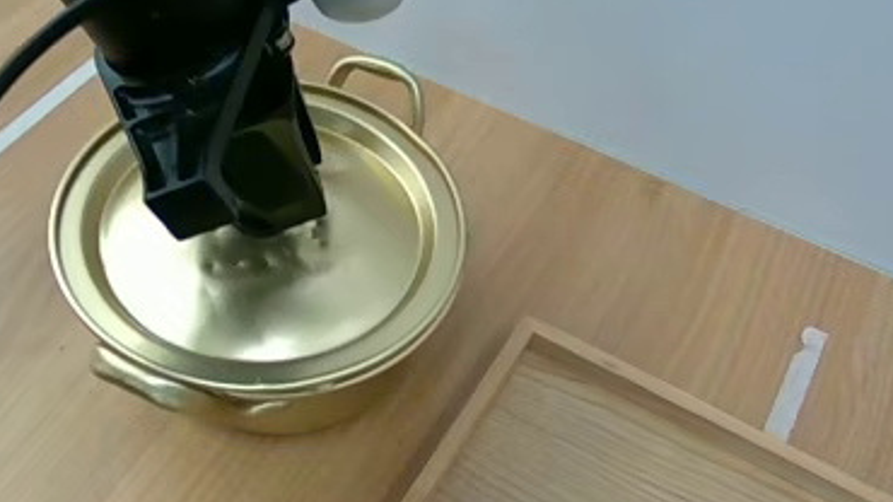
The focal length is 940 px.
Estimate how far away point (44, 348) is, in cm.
45.4
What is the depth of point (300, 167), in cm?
35.9
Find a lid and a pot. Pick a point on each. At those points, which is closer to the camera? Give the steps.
Lid: pixel (372, 232), depth ≈ 41.3 cm
Pot: pixel (266, 389), depth ≈ 36.0 cm
Depths: 36.0 < 41.3
Closer to the camera: pot
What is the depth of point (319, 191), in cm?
37.8
